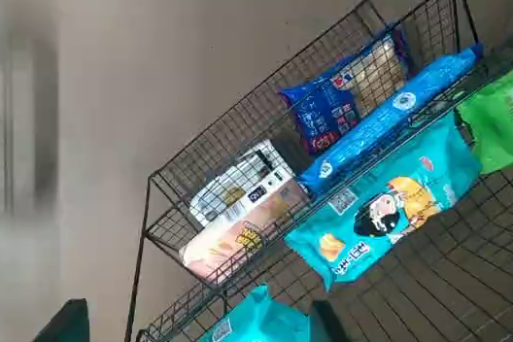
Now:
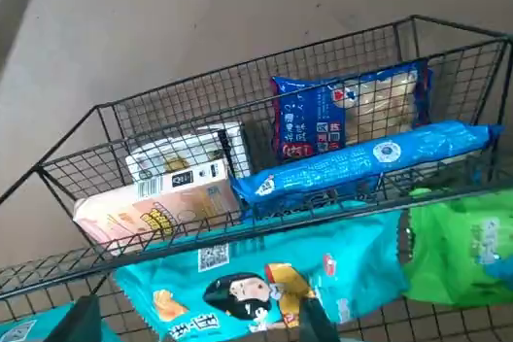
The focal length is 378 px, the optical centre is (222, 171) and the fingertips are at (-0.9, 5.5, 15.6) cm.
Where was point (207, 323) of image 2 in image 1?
[359, 251]
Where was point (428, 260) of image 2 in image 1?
[486, 139]
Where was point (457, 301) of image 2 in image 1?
out of view
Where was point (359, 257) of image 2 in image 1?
[444, 151]
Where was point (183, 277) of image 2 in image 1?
[332, 222]
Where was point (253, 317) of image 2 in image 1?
[389, 231]
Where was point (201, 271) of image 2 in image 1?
[341, 214]
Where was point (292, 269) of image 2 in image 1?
[405, 177]
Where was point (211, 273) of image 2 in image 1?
[349, 211]
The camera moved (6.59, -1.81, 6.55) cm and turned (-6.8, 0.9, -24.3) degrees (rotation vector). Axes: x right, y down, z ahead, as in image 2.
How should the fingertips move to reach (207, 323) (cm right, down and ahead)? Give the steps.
Same point in image 1: (359, 251)
Lens distortion: small
Corrected for the turn = (359, 251) rotated by (6.8, -0.9, 24.3) degrees = (315, 252)
Shift in x = 315 − 207 = 108 px
Pixels from centre = 315 − 222 = 93 px
Depth = (focal length × move right − pixels from centre × move ahead) / shift = (378 × 6.59 − 93 × 6.55) / 108 = (2491.02 − 609.15) / 108 = 1881.87 / 108 = 17.4 cm
Right of the camera = (x − centre x) × depth / focal length = (207 − 222) × 17.4 / 378 = -0.7 cm
Down from the camera = (y − centre y) × depth / focal length = (323 − 171) × 17.4 / 378 = 7.0 cm
Offset = (right, down, depth) − fingertips = (-0.7, 7.0, 17.4) − (-0.9, 5.5, 15.6) = (0.2, 1.5, 1.8) cm
Would the fingertips close on that exact spot? no
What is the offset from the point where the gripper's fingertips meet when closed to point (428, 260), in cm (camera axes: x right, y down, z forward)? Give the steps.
Same point in image 1: (486, 139)
Lens distortion: small
Corrected for the turn = (486, 139) rotated by (6.8, -0.9, 24.3) degrees = (476, 205)
Shift in y = 205 − 260 = -55 px
Pixels from centre = 205 − 171 = 34 px
Depth = (focal length × move down − pixels from centre × move ahead) / shift = (378 × (-1.81) − 34 × 6.55) / (-55) = (-684.18 − 222.7) / (-55) = -906.88 / (-55) = 16.5 cm
Right of the camera = (x − centre x) × depth / focal length = (428 − 222) × 16.5 / 378 = 9.0 cm
Down from the camera = (y − centre y) × depth / focal length = (260 − 171) × 16.5 / 378 = 3.9 cm
Offset = (right, down, depth) − fingertips = (9.0, 3.9, 16.5) − (-0.9, 5.5, 15.6) = (9.9, -1.6, 0.9) cm
Would the fingertips close on that exact spot? no
